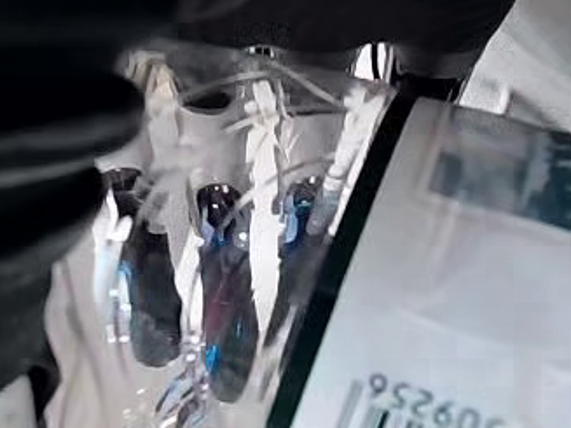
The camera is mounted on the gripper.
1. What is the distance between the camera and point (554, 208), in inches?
2.7 inches
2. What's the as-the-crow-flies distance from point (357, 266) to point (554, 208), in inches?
1.1 inches
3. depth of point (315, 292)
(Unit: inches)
2.6 inches
